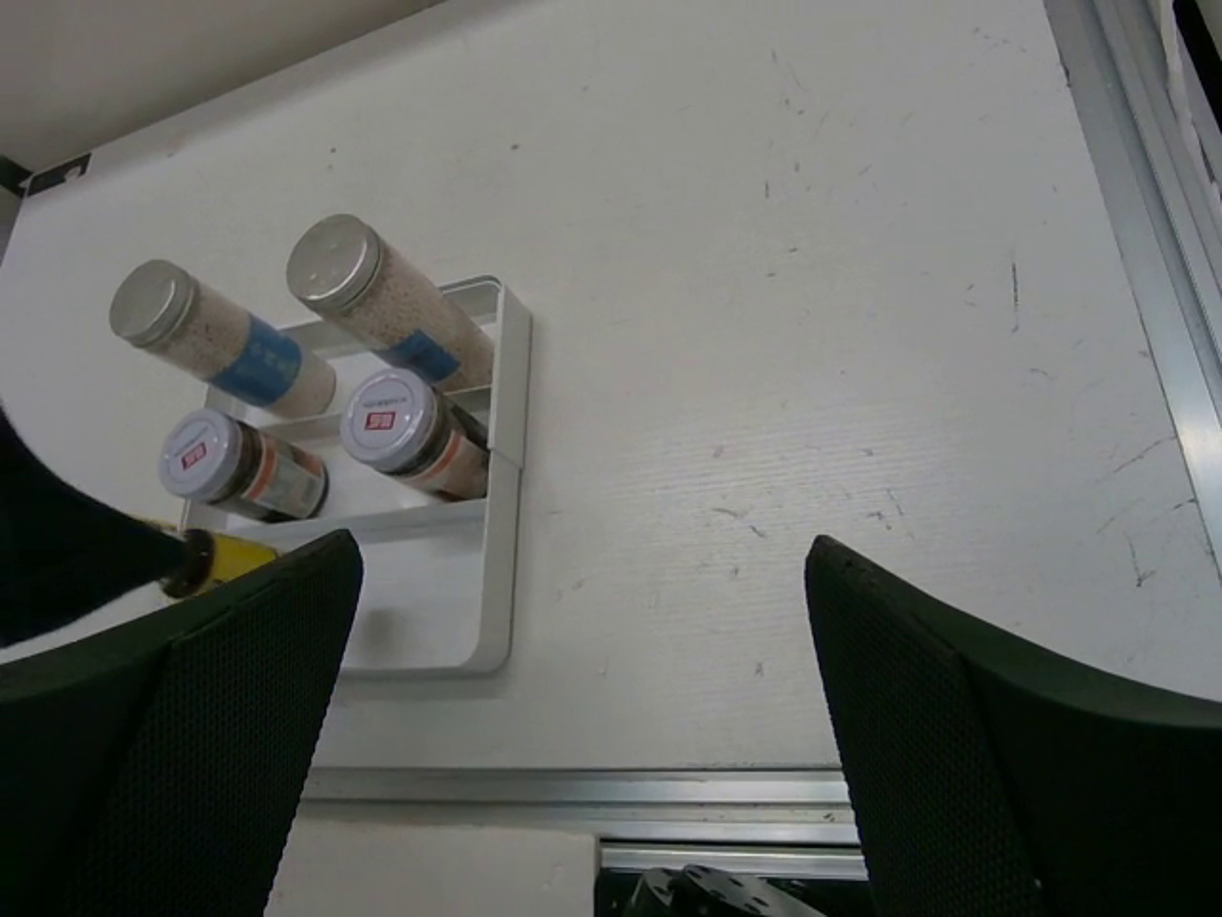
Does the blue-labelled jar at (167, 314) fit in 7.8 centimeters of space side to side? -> Yep
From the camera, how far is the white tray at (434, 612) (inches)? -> 19.5 inches
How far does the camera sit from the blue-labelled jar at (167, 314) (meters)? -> 0.461 meters
